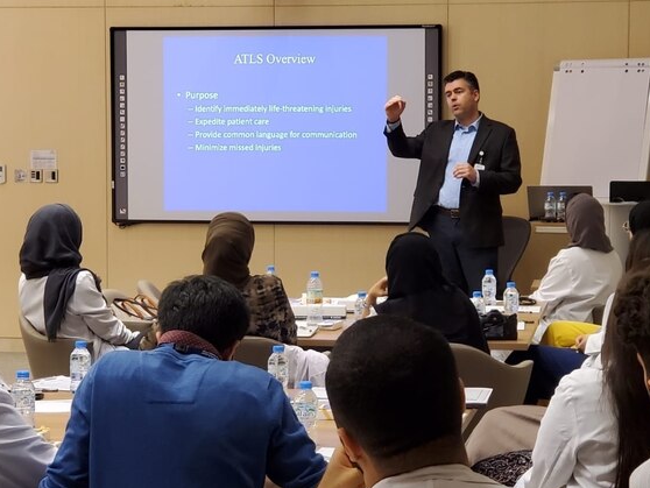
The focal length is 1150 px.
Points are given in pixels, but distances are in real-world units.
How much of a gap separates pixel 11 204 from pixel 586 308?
4.89 meters

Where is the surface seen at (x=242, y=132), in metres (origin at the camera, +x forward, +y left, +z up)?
(8.66, 0.62, 0.84)

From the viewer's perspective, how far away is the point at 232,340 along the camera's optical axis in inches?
112

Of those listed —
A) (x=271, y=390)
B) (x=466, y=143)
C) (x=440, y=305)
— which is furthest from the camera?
(x=466, y=143)

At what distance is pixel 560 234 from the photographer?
8.45m

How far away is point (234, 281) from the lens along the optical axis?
4.68 metres

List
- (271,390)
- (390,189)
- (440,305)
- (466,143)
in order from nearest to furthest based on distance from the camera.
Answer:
(271,390), (440,305), (466,143), (390,189)

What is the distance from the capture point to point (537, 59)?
836 cm

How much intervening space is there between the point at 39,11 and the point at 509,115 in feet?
12.0

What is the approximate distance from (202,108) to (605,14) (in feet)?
9.97

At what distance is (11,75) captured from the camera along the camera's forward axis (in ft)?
29.1

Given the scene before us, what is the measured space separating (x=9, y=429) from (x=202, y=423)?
0.48m

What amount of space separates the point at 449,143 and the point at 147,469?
4.96 metres

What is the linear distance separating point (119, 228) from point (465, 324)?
15.6 feet

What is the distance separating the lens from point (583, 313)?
5.97 m

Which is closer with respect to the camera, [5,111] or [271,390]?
[271,390]

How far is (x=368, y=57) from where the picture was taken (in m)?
8.47

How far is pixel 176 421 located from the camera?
2505mm

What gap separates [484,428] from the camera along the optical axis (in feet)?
11.4

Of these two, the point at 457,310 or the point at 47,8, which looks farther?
the point at 47,8

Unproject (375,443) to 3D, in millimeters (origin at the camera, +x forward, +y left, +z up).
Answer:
(1553, -68, -268)

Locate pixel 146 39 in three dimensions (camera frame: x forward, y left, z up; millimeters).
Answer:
(8661, 1347, 1544)

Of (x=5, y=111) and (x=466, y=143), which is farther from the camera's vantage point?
(x=5, y=111)
